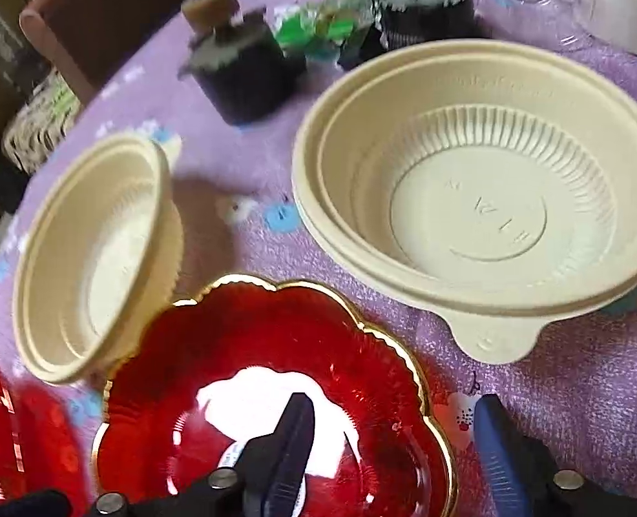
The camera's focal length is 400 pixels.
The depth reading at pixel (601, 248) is 5 inches.
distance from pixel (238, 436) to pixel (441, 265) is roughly 5 inches
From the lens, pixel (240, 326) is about 7 inches away.
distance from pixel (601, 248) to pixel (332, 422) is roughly 5 inches
